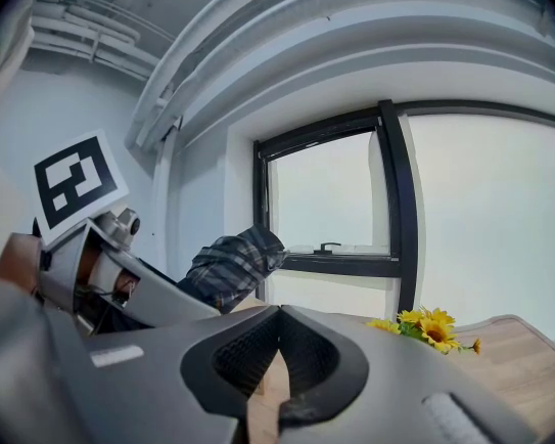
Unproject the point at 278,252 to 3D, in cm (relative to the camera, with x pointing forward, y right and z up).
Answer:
(17.3, 0.1, -3.4)

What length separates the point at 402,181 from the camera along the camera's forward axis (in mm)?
586

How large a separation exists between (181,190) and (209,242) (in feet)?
2.283

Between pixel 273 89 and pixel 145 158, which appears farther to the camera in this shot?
pixel 145 158

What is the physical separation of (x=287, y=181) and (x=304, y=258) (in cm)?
52.3

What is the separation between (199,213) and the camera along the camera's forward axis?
104.0 cm

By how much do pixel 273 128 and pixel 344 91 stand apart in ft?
1.641

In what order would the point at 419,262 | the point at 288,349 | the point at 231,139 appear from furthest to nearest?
the point at 231,139
the point at 419,262
the point at 288,349

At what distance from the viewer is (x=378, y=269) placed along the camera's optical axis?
66.0cm

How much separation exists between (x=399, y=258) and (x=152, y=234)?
65.91 inches

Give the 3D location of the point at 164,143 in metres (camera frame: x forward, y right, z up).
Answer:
(1.121, -1.006, 0.706)

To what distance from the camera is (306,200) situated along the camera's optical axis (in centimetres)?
96.5

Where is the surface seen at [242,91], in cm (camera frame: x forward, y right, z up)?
(84.1, -22.9, 86.1)

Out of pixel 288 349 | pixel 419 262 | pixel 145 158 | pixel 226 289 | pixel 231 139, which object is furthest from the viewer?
pixel 145 158

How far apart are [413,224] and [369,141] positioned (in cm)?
50.1

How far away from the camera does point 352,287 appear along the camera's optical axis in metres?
0.762

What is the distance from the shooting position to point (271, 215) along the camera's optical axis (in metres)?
1.107

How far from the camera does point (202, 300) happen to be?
0.118 metres

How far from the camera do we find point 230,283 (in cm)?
13.4

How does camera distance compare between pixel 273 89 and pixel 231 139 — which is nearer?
pixel 273 89

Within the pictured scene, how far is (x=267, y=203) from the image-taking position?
1094mm

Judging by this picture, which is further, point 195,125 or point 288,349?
point 195,125

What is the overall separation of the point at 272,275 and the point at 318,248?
39.7 centimetres
